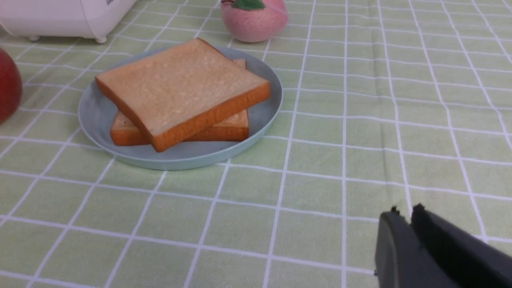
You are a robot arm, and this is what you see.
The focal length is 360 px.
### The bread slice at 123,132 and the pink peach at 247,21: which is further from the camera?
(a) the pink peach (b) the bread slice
(a)

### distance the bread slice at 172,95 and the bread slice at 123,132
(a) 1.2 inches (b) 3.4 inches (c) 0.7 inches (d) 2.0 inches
(d)

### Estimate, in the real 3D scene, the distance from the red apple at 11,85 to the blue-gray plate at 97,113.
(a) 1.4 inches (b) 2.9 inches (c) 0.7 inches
(b)

